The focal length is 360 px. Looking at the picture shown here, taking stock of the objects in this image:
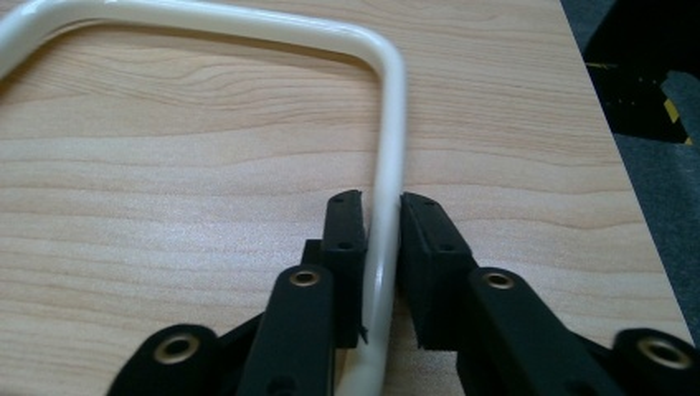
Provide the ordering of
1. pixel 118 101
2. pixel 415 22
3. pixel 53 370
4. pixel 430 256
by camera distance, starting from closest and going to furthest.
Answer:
1. pixel 430 256
2. pixel 53 370
3. pixel 118 101
4. pixel 415 22

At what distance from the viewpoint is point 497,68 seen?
168 mm

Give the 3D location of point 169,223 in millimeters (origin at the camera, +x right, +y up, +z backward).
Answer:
(-58, -8, -114)

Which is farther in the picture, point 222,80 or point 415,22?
point 415,22

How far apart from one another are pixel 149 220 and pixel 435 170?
3.89 inches

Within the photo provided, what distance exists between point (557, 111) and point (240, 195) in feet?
0.448

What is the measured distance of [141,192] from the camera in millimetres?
120

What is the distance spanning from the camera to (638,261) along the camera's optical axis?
4.66 inches

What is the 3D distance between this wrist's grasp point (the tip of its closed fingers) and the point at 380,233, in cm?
2.2

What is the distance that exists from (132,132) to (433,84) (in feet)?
0.404

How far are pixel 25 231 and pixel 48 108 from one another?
0.055m

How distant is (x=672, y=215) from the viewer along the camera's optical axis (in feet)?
3.079

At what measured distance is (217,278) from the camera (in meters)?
0.106

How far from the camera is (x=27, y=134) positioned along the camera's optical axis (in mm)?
129

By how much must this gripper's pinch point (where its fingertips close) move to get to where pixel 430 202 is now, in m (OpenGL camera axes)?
(0.012, 0.005, 0.021)

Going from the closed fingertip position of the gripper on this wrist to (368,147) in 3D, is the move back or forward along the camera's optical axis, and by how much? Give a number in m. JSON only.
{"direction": "forward", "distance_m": 0.024}

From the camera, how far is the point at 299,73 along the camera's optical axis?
156 mm

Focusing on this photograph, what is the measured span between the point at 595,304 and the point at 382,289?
0.243 feet

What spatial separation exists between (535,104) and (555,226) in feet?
0.201

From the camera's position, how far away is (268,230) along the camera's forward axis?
0.116 metres

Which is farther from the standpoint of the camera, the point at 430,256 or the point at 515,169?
the point at 515,169

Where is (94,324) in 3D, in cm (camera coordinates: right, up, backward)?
(-6.9, -3.5, -9.7)

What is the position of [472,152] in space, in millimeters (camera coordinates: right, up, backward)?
(48, 18, -139)

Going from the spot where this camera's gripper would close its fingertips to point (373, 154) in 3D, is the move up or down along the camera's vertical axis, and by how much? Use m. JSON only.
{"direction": "up", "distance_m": 0.023}

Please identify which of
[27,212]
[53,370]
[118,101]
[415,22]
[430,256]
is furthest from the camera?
[415,22]

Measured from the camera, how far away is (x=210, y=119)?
13.9 centimetres

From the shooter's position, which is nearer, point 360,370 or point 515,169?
point 360,370
